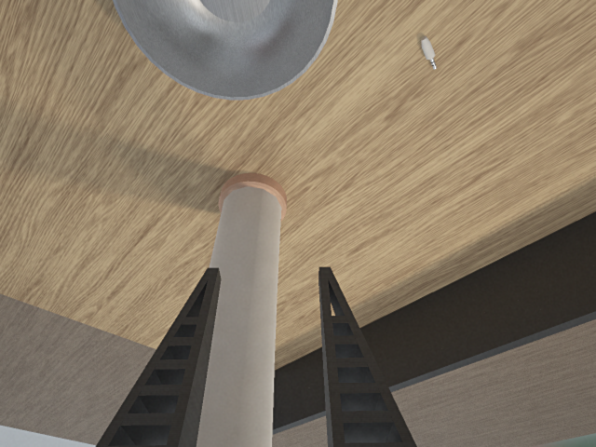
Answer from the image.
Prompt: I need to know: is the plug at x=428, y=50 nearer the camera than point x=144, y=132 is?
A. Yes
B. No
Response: A.

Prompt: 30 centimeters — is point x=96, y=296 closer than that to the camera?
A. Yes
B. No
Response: B.

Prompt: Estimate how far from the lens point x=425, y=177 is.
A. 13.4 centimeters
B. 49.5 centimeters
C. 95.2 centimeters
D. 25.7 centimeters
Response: B.

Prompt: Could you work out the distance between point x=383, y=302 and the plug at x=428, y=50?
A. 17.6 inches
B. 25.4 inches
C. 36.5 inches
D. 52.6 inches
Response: A.

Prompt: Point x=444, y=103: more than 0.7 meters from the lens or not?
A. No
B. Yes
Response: A.

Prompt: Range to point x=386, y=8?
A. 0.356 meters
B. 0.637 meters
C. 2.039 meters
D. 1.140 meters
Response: A.

